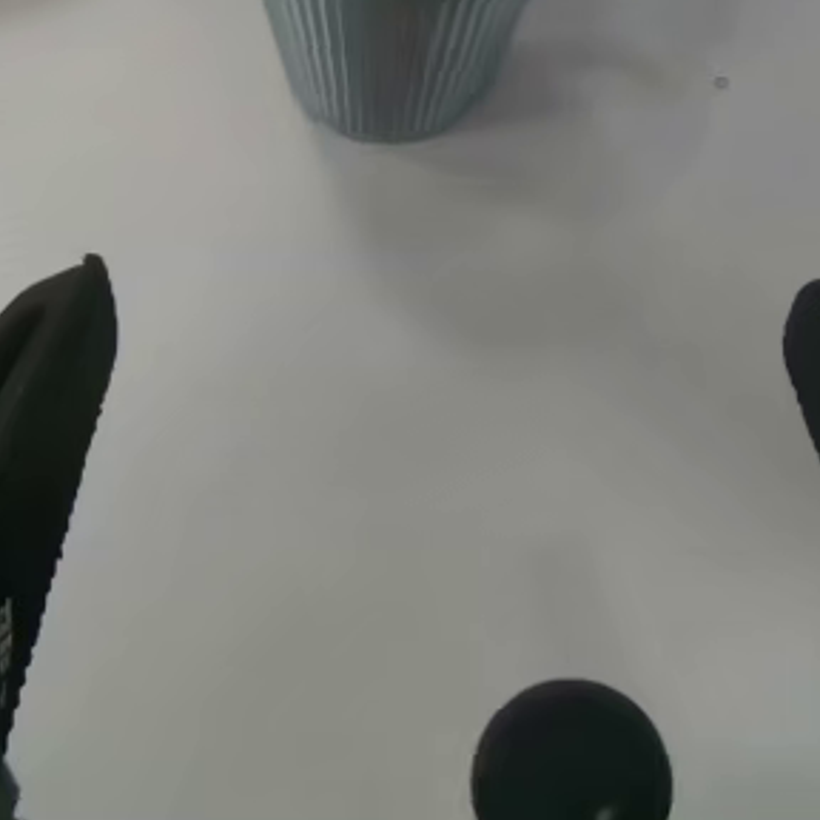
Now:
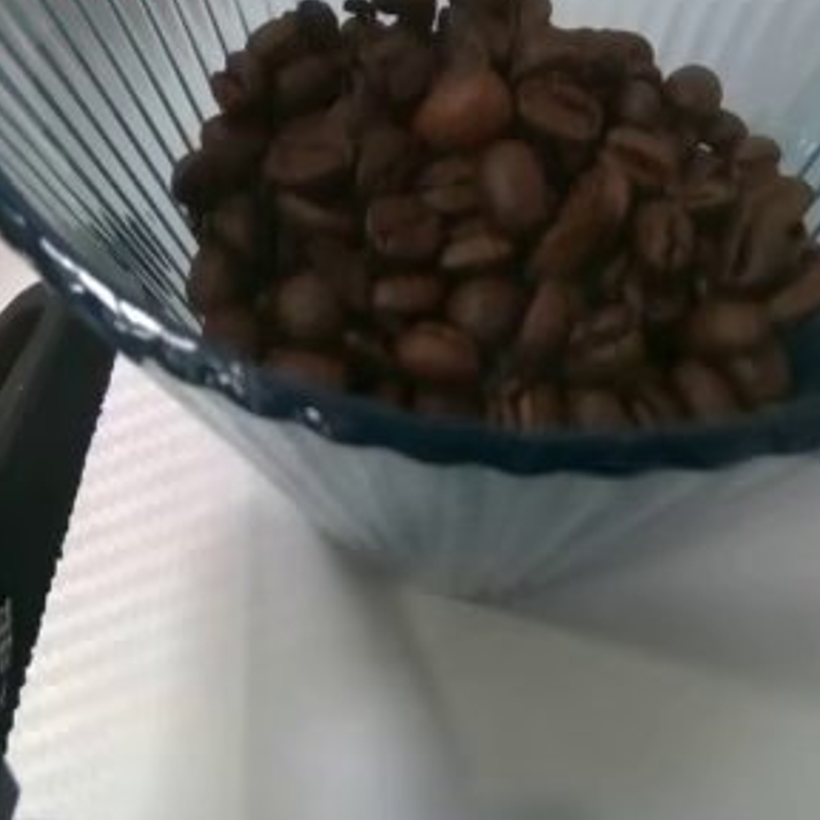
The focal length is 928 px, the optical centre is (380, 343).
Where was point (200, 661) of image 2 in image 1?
[246, 154]
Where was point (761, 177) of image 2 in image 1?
out of view
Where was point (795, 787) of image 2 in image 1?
[507, 222]
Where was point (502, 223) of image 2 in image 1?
out of view
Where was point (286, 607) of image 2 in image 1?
[287, 134]
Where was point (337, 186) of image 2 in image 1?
out of view
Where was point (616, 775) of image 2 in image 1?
[430, 212]
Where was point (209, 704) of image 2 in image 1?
[250, 172]
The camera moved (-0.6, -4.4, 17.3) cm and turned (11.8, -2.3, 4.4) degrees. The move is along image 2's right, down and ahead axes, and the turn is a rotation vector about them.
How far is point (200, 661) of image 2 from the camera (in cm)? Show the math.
In image 1: (246, 154)
Lens distortion: small
Corrected for the turn = (246, 154) rotated by (-11.8, 2.3, -4.4) degrees = (280, 357)
Shift in y = 357 − 661 = -304 px
Pixels from centre = 357 − 343 = 14 px
Depth = (focal length × move down − pixels from centre × move ahead) / shift = (928 × (-4.4) − 14 × 17.3) / (-304) = (-4083.2 − 242.2) / (-304) = -4325.4 / (-304) = 14.2 cm
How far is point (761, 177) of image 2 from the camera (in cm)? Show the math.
In image 1: out of view, so can't triangulate
Estimated depth ≈ 12.2 cm
